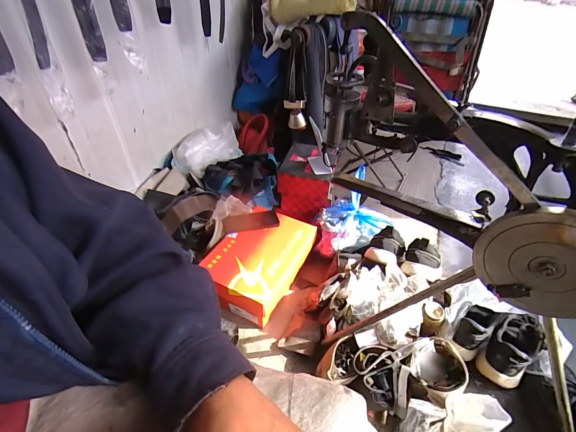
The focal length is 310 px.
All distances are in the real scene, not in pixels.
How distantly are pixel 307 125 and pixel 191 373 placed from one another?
2.960 ft

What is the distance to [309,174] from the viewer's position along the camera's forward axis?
891mm

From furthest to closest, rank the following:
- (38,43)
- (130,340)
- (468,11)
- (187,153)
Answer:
(468,11) → (187,153) → (38,43) → (130,340)

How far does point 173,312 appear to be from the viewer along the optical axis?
0.840 ft

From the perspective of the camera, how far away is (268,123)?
1.131 meters

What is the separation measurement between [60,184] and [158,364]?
16.1cm

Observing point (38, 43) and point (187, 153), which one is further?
point (187, 153)

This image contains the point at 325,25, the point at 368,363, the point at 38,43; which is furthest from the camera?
the point at 325,25

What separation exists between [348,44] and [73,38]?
0.541 meters

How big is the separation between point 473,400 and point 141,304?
0.654 m

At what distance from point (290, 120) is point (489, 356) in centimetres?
86.6

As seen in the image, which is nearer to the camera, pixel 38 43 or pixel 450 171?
pixel 38 43

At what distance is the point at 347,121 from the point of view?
464mm

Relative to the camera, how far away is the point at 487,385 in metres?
0.667

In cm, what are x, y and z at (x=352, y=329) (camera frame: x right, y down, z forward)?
(14.1, 24.6, 66.9)

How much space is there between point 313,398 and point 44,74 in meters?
0.685

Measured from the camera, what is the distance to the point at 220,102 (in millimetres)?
1162

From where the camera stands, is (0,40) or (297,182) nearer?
(0,40)

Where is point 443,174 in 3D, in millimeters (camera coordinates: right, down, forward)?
(633, -168, 1246)

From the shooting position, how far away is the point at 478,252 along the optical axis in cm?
44.2

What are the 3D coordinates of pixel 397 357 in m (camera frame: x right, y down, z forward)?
(0.231, 0.300, 0.649)

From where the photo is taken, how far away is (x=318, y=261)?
2.937 ft

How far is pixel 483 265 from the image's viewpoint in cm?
44.5
